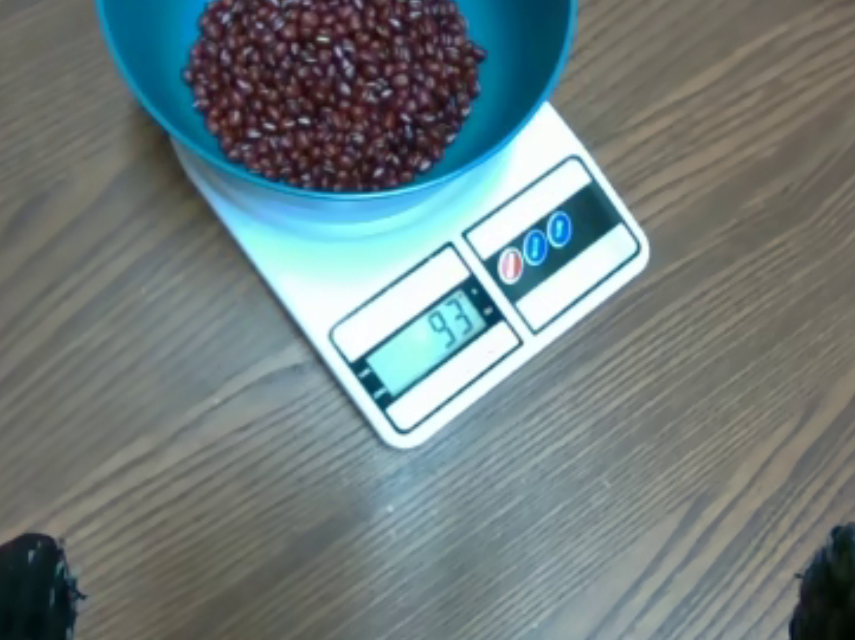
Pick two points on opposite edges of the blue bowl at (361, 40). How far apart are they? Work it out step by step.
True span ~ 15.7 cm
Opposite edges: (110, 40), (571, 40)
Span in pixels = 571 - 110 = 461 px
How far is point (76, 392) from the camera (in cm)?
32.2
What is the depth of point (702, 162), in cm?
38.4
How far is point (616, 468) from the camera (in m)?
0.348
